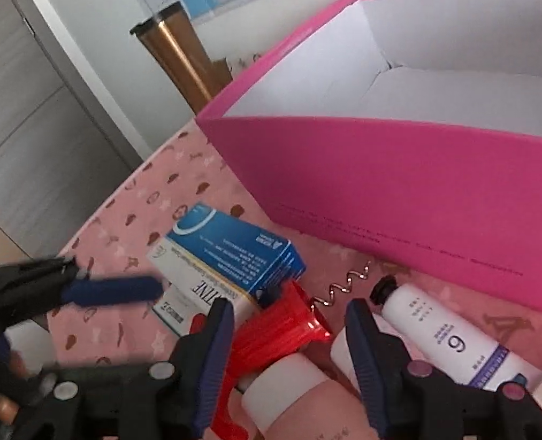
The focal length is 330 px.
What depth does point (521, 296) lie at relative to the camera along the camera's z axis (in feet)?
0.405

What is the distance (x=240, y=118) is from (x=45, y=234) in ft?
4.754

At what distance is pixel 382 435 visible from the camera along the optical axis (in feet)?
0.207

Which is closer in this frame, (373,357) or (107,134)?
(373,357)

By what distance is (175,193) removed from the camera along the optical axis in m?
0.380

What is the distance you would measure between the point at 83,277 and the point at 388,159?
16.5cm

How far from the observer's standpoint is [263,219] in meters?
0.272

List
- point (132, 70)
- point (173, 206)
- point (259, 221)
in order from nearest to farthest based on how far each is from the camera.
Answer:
point (259, 221), point (173, 206), point (132, 70)

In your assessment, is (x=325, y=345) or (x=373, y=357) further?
(x=325, y=345)

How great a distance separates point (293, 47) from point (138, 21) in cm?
66.7

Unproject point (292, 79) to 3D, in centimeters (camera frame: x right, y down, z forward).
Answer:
(1.7, -11.6, 25.4)

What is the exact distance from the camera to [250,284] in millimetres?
170

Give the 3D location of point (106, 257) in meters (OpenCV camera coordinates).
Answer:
(-0.195, 0.043, 0.353)

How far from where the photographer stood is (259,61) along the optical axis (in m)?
0.230

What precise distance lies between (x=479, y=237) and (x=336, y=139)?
0.238 ft

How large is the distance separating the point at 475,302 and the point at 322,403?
9.5 centimetres

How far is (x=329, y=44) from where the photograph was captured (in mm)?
272

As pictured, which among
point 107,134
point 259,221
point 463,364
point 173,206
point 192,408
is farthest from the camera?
point 107,134

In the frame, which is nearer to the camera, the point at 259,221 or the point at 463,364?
the point at 463,364

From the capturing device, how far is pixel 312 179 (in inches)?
6.62

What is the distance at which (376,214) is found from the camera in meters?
0.156

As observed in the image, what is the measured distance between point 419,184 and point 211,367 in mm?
98

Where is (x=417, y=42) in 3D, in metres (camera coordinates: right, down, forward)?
(0.150, -0.188, 0.284)
